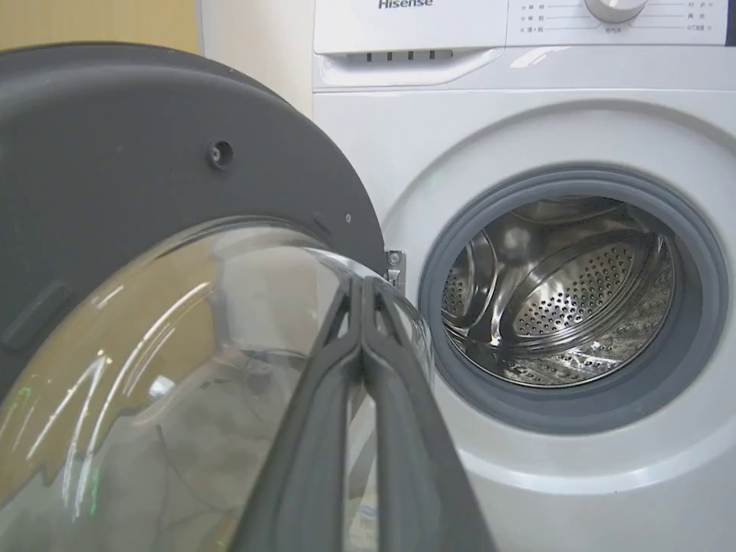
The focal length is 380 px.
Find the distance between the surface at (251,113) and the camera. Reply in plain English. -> The camera sees the surface at (251,113) at a depth of 22.6 cm.
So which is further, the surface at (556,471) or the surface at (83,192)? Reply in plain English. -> Between the surface at (556,471) and the surface at (83,192), the more distant from the lens is the surface at (556,471).
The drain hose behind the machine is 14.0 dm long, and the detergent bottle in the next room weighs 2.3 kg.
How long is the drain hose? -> The drain hose is 14.0 dm long.
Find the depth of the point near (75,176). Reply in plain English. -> The point near (75,176) sits 16.1 cm from the camera.
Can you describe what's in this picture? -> A dark grey gripper points toward a white front-loading washing machine whose round door is swung open to the left, showing an empty-looking metal drum.
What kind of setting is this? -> Indoors, in front of a washing machine
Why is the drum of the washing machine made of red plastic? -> The drum isn't red plastic; it looks like shiny silver metal with holes in it.
